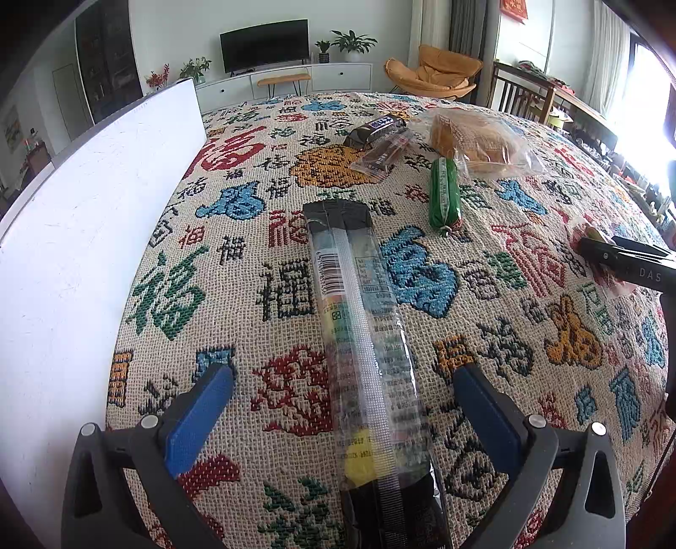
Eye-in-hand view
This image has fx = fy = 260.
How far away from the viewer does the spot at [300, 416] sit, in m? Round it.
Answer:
0.10 metres
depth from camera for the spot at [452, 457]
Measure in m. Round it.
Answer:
0.09 metres
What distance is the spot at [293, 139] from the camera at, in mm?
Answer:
255 millimetres
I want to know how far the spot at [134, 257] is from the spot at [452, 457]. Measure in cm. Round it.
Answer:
22 centimetres
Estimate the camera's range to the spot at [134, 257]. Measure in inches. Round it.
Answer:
6 inches
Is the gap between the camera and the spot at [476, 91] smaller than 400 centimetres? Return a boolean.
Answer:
True
